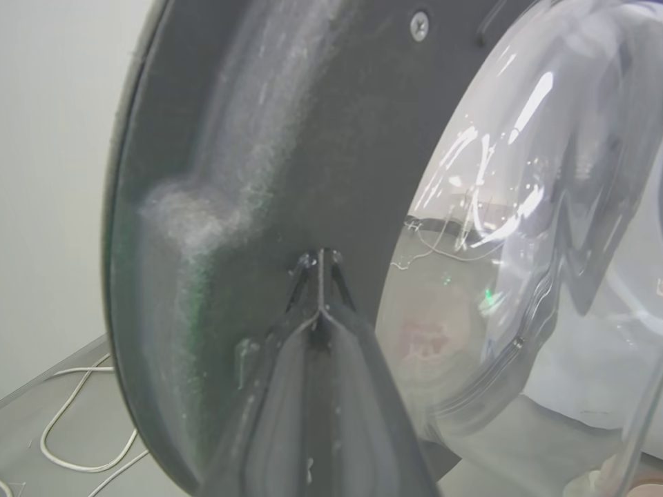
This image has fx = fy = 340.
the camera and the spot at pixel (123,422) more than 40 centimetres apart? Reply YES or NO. YES
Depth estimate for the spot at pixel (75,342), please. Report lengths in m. 0.763 metres
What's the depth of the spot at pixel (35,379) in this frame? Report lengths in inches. 28.8 inches
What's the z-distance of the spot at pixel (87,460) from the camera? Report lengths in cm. 60.9 centimetres
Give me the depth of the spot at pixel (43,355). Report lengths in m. 0.716 metres
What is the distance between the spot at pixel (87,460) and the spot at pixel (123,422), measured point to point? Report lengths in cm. 8.1 centimetres
